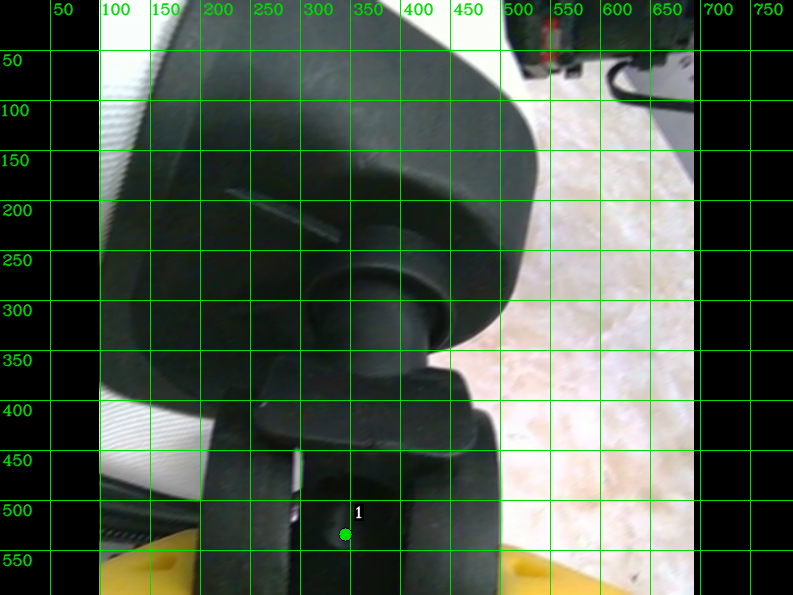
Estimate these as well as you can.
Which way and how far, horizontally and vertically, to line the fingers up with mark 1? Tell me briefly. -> 2 mm right and 15 mm up, roughly.
